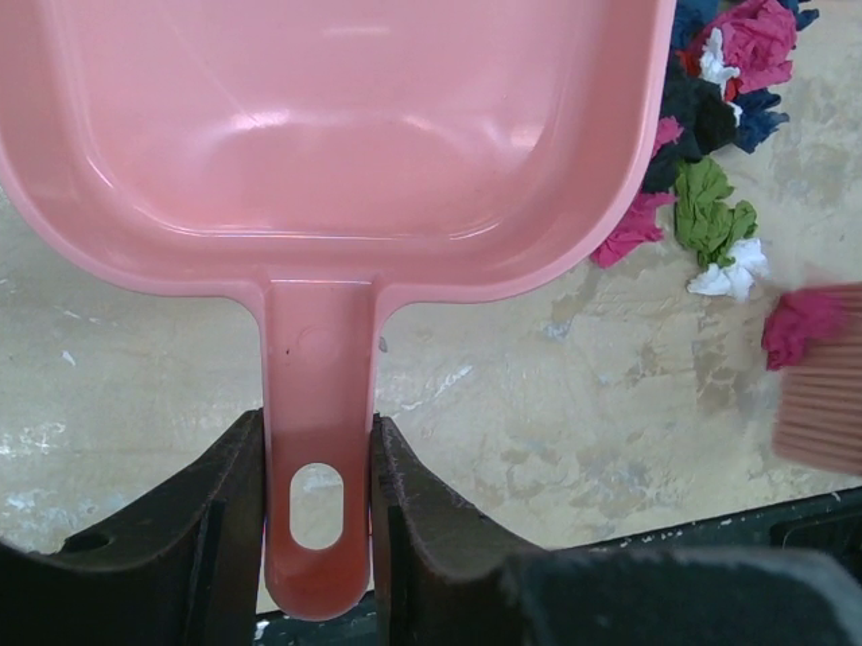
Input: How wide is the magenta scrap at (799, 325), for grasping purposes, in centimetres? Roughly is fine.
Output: About 3cm
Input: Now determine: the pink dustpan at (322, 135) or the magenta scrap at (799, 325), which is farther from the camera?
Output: The magenta scrap
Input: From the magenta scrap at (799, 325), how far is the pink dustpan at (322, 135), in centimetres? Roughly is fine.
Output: About 38cm
